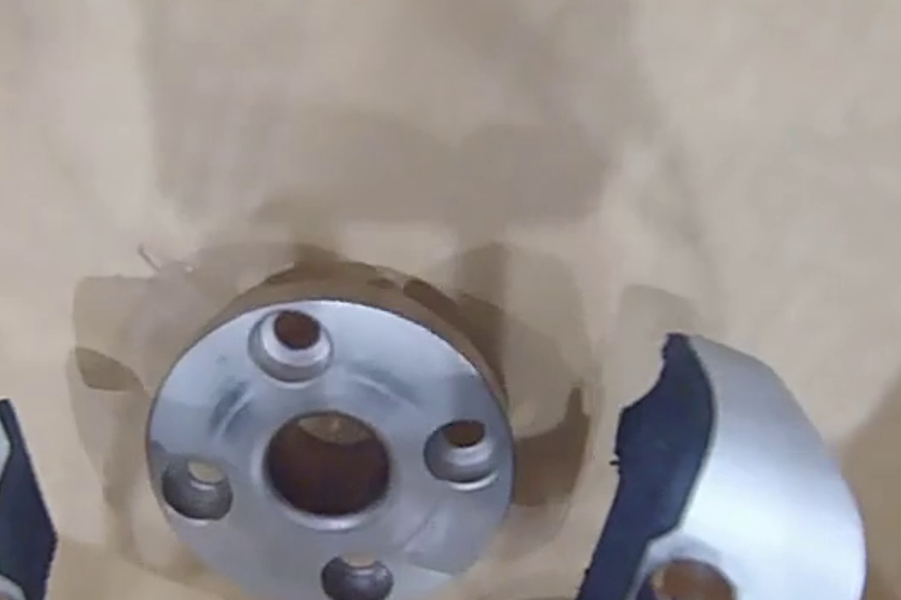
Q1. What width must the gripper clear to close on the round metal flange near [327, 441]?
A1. Around 2.1in, I'd say.

